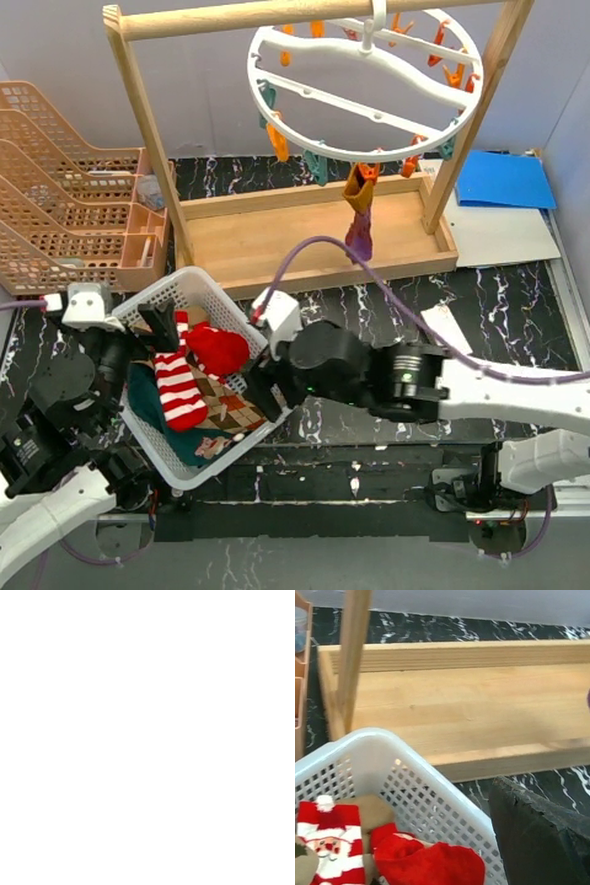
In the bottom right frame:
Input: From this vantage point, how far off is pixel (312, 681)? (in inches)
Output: 21.5 inches
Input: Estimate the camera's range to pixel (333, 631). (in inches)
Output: 25.1 inches
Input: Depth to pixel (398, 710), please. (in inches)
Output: 21.6 inches
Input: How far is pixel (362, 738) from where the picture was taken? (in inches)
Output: 14.8 inches
